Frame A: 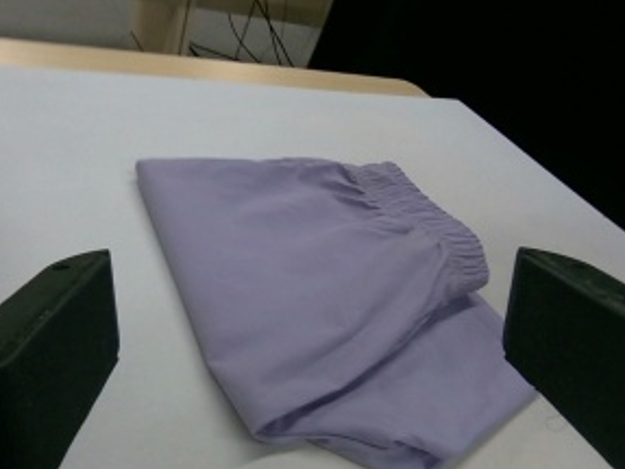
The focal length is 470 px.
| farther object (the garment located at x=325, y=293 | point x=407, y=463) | the garment located at x=325, y=293 |
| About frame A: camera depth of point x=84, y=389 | 75 mm |
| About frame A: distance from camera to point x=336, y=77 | 645 mm |
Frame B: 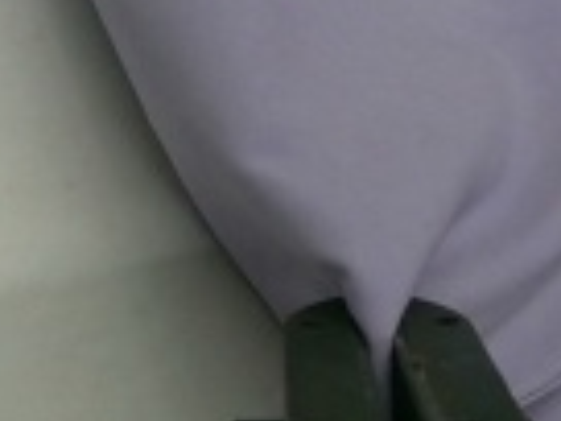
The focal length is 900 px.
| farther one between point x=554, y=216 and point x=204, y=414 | point x=554, y=216 |
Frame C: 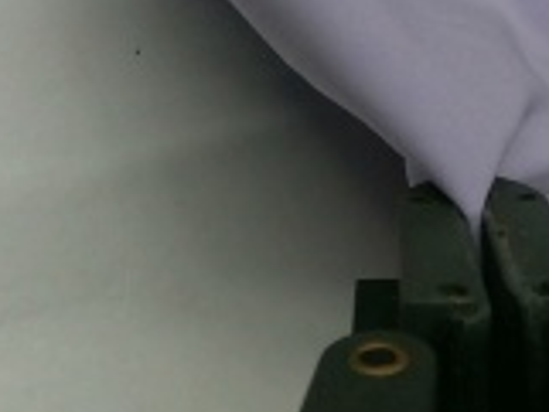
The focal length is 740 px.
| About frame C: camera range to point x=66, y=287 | 165 mm |
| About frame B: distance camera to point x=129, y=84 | 139 mm |
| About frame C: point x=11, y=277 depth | 163 mm |
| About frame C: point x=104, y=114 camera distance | 182 mm |
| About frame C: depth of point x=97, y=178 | 176 mm |
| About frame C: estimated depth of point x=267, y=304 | 175 mm |
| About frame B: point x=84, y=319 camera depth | 123 mm |
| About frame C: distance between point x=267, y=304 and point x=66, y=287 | 43 mm |
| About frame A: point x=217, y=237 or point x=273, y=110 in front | point x=217, y=237 |
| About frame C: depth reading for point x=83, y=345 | 161 mm |
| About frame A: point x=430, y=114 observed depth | 622 mm |
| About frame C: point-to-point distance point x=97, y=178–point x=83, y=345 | 38 mm |
